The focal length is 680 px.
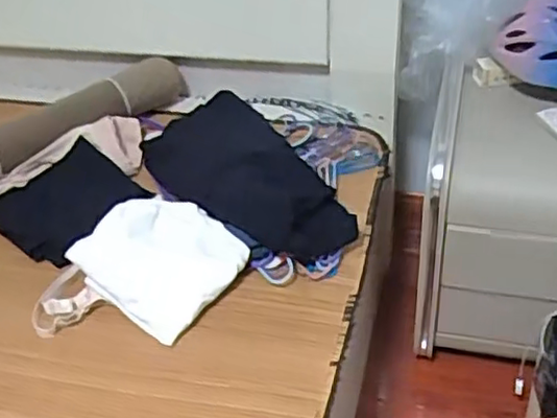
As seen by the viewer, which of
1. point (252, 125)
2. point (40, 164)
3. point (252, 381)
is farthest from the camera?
point (40, 164)

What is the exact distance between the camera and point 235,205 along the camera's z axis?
96.2cm

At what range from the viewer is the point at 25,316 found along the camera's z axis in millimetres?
947

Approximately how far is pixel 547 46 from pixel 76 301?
0.816 metres

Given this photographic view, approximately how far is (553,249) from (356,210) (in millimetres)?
487

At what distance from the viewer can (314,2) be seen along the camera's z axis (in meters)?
1.294

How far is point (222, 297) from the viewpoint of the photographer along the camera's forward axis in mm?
908

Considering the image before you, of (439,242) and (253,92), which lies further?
(253,92)

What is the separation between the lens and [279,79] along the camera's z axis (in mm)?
1271

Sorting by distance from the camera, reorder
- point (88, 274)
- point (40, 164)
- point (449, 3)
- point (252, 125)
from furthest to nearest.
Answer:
point (449, 3) > point (40, 164) > point (252, 125) > point (88, 274)

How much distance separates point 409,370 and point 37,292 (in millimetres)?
677

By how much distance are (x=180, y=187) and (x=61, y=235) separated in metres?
0.212

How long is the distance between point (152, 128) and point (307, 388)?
64.6 centimetres

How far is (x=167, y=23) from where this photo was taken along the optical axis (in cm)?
145.0

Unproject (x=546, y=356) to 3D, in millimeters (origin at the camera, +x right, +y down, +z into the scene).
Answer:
(381, 210, 965)

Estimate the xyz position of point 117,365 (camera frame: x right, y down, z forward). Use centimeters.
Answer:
(-20.3, 19.6, 85.6)

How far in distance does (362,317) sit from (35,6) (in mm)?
1021

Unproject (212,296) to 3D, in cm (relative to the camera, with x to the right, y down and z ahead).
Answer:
(-8.8, 11.5, 90.0)

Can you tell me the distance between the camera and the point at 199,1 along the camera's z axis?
1.359 m

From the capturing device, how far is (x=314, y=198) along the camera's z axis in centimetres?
95.4

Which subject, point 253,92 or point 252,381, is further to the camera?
point 253,92

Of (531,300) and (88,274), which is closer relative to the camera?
(88,274)

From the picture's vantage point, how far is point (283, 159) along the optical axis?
3.279 feet
